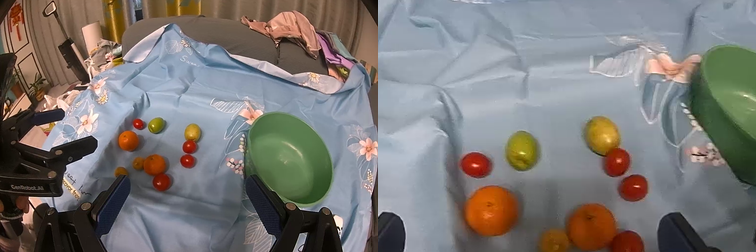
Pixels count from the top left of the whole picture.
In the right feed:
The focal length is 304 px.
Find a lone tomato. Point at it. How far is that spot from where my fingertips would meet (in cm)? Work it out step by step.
Where the fingertips would meet: at (534, 208), depth ≈ 13.1 cm
Lone tomato: at (476, 164), depth ≈ 29.5 cm
Ahead = object depth − fingertip depth = 29.5 − 13.1 = 16.4 cm
Right of the fingertips ≈ -5.7 cm
Down from the fingertips ≈ 0.0 cm
Total distance = √(ahead² + right² + down²) = √(16.4² + (-5.7)² + 0.0²) = 17.4 cm
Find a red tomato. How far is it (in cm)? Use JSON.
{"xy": [627, 248], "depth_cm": 23.3}
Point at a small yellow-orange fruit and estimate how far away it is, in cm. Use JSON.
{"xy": [554, 243], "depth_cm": 24.0}
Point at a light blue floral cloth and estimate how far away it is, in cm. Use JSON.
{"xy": [514, 43], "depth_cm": 44.4}
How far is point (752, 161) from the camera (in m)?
0.255
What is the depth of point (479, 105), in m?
0.362
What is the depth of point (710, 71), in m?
0.356
